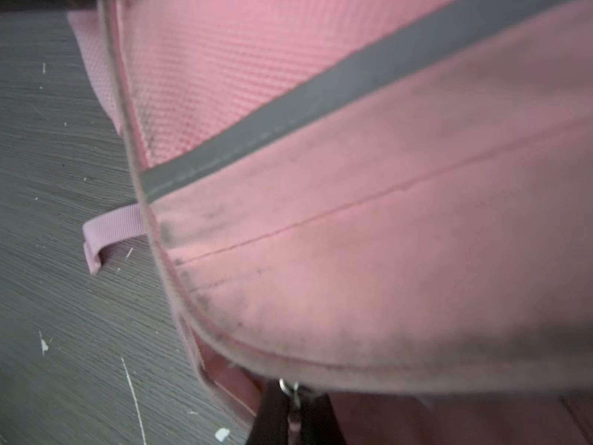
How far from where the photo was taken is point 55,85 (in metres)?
0.234

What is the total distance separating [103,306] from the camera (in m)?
0.200

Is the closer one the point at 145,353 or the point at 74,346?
the point at 145,353

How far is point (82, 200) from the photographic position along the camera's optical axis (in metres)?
0.213

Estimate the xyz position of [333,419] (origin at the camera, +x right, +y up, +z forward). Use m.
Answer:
(0.009, -0.047, 0.062)

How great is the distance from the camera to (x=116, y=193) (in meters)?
0.200

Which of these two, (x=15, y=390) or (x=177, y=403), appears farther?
(x=15, y=390)

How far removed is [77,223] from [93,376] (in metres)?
0.120

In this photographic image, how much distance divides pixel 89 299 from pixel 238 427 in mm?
156

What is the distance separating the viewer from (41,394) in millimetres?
220

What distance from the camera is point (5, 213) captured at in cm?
24.9

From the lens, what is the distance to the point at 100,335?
7.85 inches

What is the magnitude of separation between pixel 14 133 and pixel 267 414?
36.1cm

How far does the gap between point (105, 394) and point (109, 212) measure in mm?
134

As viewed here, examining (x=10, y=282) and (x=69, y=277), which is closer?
(x=69, y=277)

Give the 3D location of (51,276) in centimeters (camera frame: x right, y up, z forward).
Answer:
(-21.8, -4.5, 22.1)

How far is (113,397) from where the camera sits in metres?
0.192

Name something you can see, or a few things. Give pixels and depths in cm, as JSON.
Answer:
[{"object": "loose pink strap", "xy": [109, 231], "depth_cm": 19.9}]
